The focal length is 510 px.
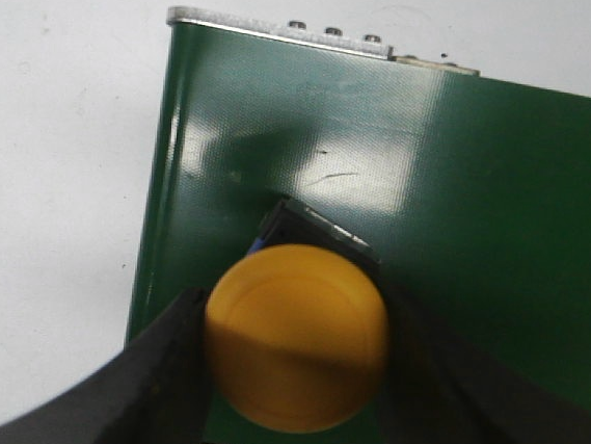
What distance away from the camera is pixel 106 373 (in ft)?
0.266

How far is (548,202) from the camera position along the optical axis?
191 mm

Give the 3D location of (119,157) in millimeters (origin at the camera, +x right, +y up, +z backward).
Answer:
(-86, 32, -250)

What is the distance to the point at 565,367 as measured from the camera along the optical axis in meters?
0.199

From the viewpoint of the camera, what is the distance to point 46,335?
0.850 feet

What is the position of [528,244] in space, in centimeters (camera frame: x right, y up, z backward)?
(8.7, -0.8, -19.3)

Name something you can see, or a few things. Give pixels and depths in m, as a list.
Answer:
- yellow button [298,351]: 0.107 m

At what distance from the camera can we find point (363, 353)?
0.109 m

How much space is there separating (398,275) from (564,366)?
73 mm

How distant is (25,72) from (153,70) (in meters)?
0.061

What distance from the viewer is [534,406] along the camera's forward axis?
0.235 ft

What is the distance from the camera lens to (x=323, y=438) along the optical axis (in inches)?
7.79

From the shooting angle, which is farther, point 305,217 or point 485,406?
point 305,217

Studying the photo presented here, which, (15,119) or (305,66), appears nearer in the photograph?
(305,66)

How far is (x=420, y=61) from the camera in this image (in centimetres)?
18.4

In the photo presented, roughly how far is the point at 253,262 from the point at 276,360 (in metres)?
0.021

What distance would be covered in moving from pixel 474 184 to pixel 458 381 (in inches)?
4.87

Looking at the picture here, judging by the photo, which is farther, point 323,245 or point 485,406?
point 323,245
